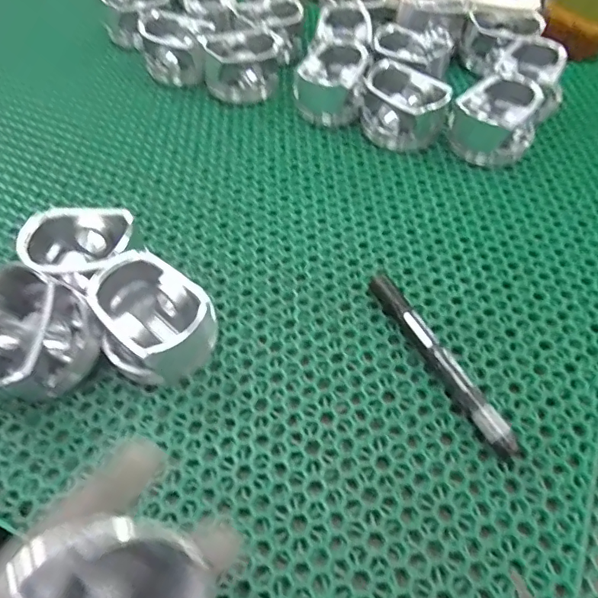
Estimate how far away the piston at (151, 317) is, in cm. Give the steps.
Opposite edges: (148, 251), (149, 386)
Real span across the view ≈ 8.9 cm
Span in pixels = √((149 − 148)² + (386 − 251)²) = 135 px
Focal length ≈ 490 px
Distance = focal length × real span / span in pixels = 490 × 8.9 / 135 = 32.3 cm
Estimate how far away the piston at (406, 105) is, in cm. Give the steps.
Opposite edges: (398, 62), (398, 152)
Real span across the view ≈ 8.5 cm
Span in pixels = 152 − 62 = 90 px
Distance = focal length × real span / span in pixels = 490 × 8.5 / 90 = 46.3 cm
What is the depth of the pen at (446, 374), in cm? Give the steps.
Opposite edges: (371, 277), (514, 455)
Real span across the view ≈ 15.0 cm
Span in pixels = √((514 − 371)² + (455 − 277)²) = 228 px
Distance = focal length × real span / span in pixels = 490 × 15.0 / 228 = 32.2 cm
